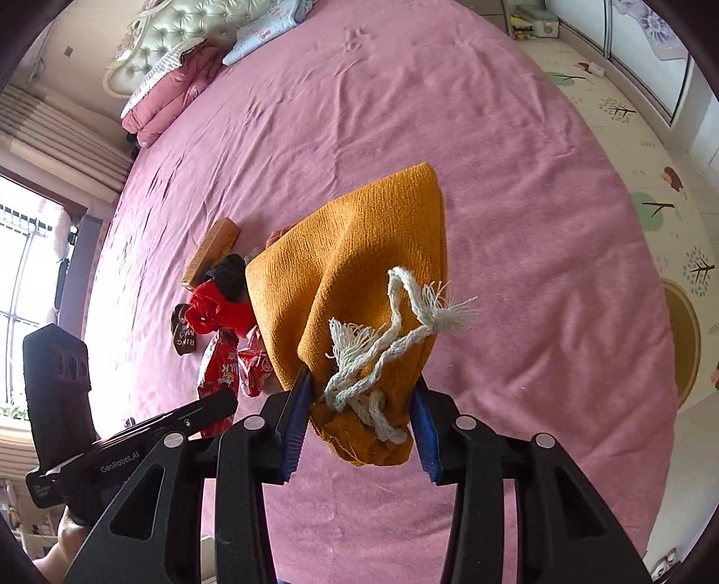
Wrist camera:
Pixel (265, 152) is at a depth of 44 centimetres.
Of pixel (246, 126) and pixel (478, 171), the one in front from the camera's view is pixel (478, 171).
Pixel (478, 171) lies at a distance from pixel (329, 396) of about 28 centimetres.
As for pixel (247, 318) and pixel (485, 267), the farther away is pixel (247, 318).
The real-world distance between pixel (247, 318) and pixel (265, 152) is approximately 32 centimetres.
